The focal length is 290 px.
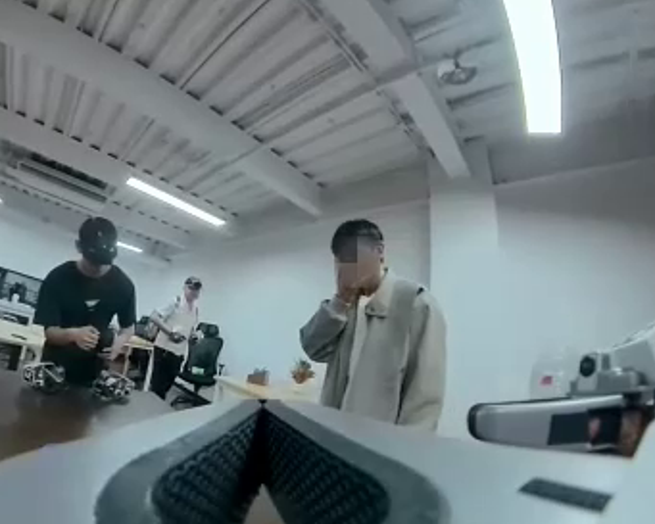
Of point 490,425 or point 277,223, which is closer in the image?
point 490,425

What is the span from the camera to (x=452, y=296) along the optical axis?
228.3cm

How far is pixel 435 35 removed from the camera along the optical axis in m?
1.591

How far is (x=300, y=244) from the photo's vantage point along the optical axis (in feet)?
11.705

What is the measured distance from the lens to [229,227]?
175.28 inches

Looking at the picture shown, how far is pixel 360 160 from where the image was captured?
9.662 feet

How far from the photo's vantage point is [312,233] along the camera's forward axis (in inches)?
138.08

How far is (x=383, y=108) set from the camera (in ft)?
7.411

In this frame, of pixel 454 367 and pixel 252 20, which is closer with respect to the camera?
pixel 252 20

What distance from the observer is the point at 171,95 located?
1.929 metres

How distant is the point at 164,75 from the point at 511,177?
121.08 inches

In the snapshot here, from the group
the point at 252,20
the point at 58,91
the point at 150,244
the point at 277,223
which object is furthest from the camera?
the point at 150,244

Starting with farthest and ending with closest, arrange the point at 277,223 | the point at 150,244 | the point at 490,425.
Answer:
1. the point at 150,244
2. the point at 277,223
3. the point at 490,425

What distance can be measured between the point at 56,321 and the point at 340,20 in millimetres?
2015

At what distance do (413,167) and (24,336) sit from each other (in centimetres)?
381.7

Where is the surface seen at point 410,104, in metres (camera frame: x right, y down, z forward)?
(0.558, -0.990, 1.745)

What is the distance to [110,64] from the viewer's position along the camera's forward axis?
1507mm

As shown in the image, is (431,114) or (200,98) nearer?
(431,114)

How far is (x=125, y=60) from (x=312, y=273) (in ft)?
9.155

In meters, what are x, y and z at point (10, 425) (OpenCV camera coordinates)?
(-0.810, 0.462, 0.424)

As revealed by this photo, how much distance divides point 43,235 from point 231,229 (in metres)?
3.682

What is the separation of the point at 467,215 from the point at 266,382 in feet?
7.377

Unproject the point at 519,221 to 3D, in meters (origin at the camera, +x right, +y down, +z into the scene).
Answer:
(1.583, -0.316, 2.267)
